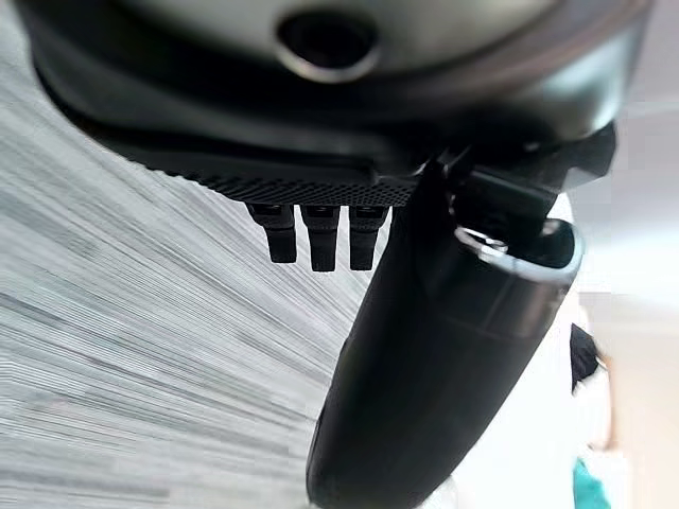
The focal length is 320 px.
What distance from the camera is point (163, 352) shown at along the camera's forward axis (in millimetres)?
472

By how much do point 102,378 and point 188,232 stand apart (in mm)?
221

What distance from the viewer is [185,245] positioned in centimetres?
47.6

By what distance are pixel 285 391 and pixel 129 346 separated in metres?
0.293

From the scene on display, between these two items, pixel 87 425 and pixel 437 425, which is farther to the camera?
pixel 87 425

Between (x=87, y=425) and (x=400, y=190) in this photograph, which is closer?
(x=400, y=190)

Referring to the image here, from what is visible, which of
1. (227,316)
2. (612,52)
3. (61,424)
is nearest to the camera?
(612,52)

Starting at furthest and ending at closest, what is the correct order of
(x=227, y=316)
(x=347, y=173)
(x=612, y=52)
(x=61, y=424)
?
(x=227, y=316) > (x=61, y=424) > (x=347, y=173) > (x=612, y=52)

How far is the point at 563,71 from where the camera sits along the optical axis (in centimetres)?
4.4

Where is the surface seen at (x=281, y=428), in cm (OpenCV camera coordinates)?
(-14.5, 32.1, 63.8)

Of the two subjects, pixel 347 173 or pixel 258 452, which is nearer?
pixel 347 173

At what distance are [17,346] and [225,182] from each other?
1.547 ft

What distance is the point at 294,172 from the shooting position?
6.5 cm

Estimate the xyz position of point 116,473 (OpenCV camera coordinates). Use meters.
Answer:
(-0.333, 0.288, 0.446)

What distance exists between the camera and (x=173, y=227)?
1.518ft

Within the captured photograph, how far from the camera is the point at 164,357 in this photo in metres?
0.473

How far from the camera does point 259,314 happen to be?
57.4 cm

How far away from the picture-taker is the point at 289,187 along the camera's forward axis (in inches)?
2.98

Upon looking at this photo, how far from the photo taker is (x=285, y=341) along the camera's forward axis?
623mm

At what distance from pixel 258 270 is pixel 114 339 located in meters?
0.222

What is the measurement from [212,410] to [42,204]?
14.67 inches

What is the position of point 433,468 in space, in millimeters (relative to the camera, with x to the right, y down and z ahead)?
(16, 40, 65)

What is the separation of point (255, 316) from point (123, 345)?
192 mm
